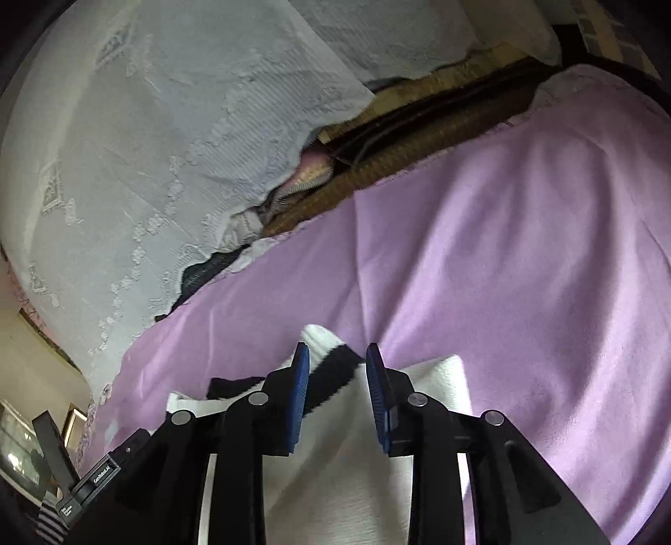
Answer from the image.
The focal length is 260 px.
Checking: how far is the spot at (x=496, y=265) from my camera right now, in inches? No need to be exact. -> Roughly 6 inches from the viewpoint.
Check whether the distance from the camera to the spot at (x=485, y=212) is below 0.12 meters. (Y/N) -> N
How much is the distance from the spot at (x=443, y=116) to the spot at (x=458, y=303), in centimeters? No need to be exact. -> roughly 34 centimeters
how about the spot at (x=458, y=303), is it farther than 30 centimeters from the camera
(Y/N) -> N
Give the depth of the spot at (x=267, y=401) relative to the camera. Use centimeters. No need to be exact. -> 8 centimeters, roughly.
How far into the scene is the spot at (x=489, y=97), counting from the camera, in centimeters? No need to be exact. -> Roughly 28 centimeters from the viewpoint.
